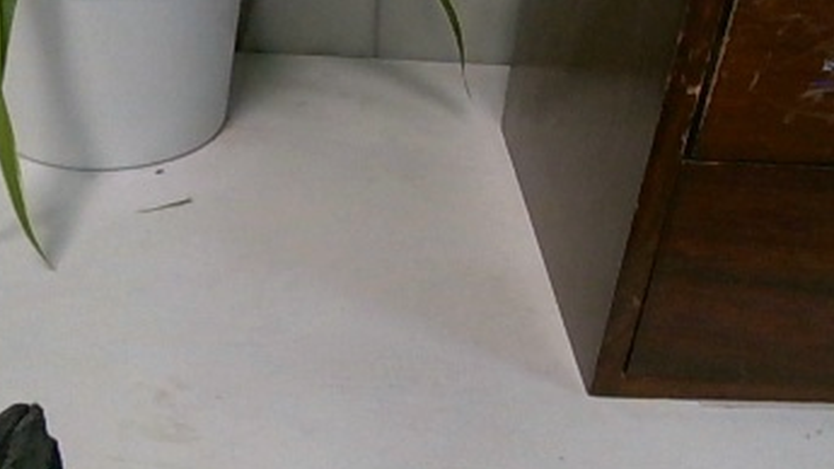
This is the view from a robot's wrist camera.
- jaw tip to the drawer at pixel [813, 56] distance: 266 mm.
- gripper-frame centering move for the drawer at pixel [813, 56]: 141 mm right and 31 mm down.
